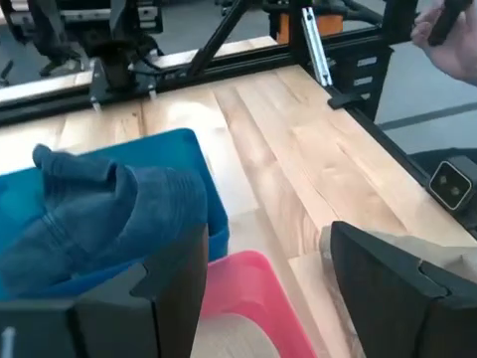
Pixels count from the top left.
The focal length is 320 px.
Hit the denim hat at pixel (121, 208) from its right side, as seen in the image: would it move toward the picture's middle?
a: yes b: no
b
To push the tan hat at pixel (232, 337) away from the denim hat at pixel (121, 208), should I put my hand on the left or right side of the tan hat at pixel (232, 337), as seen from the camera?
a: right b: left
b
